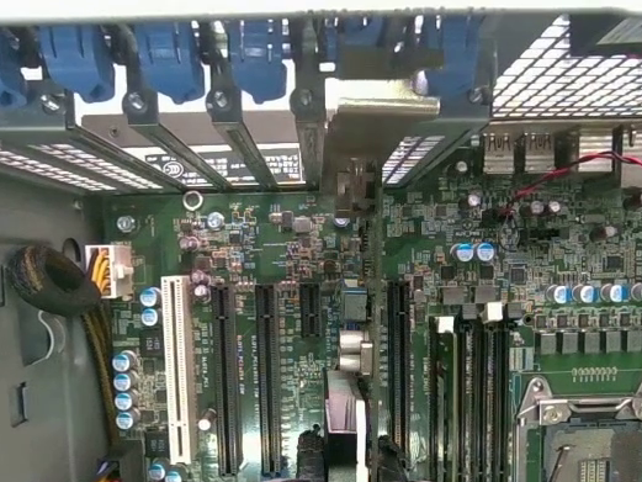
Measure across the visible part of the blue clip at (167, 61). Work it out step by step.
True size ≈ 1.2 cm
Edge pixels: (143, 67), (197, 54)
Size in the image = √((197 - 143)² + (67 - 54)²) = 56 px
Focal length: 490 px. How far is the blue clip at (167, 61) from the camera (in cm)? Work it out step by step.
Depth = focal length · true size / size in the image = 490 · 1.2 / 56 = 10.5 cm
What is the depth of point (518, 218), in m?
0.23
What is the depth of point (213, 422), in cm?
23.0
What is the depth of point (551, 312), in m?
0.23
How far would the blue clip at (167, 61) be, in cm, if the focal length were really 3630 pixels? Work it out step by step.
Depth = focal length · true size / size in the image = 3630 · 1.2 / 56 = 77.8 cm
